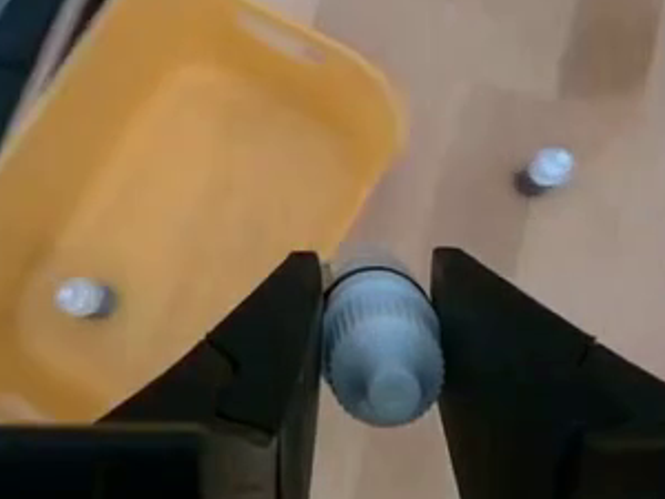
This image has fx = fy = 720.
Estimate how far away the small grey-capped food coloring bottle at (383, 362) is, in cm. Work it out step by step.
True span ≈ 2.1 cm
Opposite edges: (383, 267), (383, 426)
Span in pixels = 426 - 267 = 159 px
Distance from the camera = focal length × true span / span in pixels = 720 × 2.1 / 159 = 9.5 cm
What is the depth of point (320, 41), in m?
0.319
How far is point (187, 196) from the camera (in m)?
0.380
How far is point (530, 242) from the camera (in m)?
0.380
